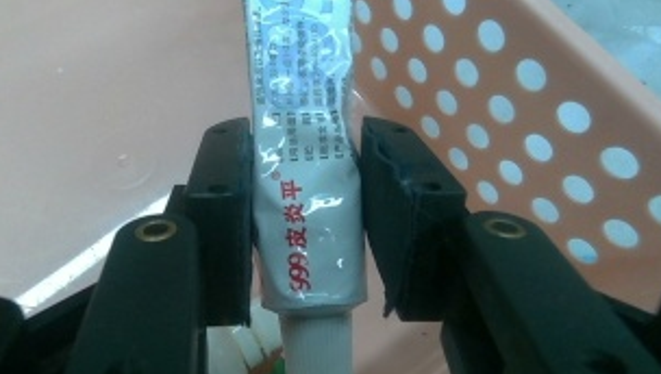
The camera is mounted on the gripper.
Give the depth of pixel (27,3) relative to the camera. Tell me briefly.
Roughly 19.7 cm.
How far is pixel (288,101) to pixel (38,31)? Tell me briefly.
Around 16.2 cm, point to point.
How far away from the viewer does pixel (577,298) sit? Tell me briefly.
6.4 cm, roughly.
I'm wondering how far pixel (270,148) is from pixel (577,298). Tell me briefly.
~5.6 cm
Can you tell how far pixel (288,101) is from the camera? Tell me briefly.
Depth: 9.4 cm.
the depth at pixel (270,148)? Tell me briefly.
9.2 cm or so.
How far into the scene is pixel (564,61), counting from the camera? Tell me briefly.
Looks like 11.9 cm.
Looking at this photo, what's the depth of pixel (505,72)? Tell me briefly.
Around 13.4 cm.
